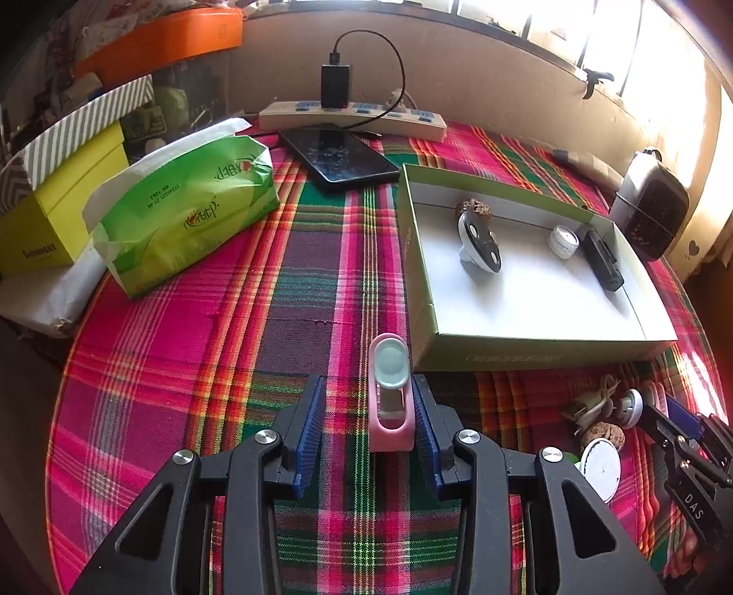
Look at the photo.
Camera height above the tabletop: 12.7 centimetres
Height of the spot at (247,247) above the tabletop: 0.0 centimetres
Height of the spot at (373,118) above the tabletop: 2.1 centimetres
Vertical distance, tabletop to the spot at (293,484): 4.6 centimetres
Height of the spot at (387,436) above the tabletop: 2.0 centimetres
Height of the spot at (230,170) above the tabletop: 4.0 centimetres
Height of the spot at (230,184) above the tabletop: 3.7 centimetres
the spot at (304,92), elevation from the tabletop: 2.2 centimetres
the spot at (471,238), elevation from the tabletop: 2.8 centimetres
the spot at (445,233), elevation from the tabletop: 0.0 centimetres
